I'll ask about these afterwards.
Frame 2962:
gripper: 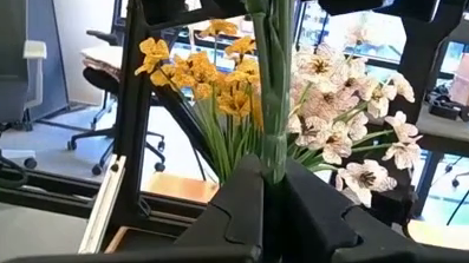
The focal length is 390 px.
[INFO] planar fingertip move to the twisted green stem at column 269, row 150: 0.4 cm to the left, 1.1 cm up
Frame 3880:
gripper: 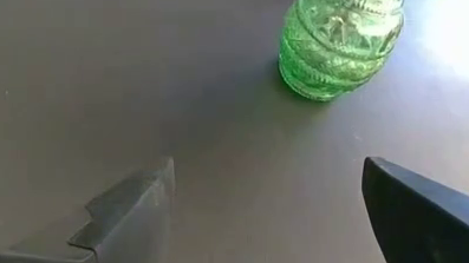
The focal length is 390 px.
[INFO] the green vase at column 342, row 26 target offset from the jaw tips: 4.8 cm to the right, 2.1 cm up, 13.3 cm forward
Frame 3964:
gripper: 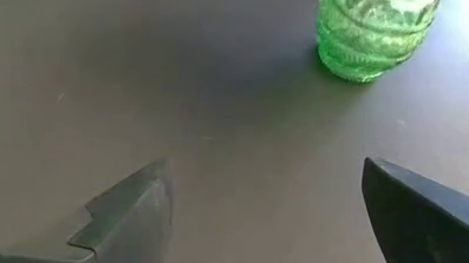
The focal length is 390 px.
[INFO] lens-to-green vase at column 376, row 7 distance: 22.7 cm
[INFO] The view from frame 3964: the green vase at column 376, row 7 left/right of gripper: right
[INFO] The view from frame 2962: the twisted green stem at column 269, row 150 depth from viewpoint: 9.7 cm
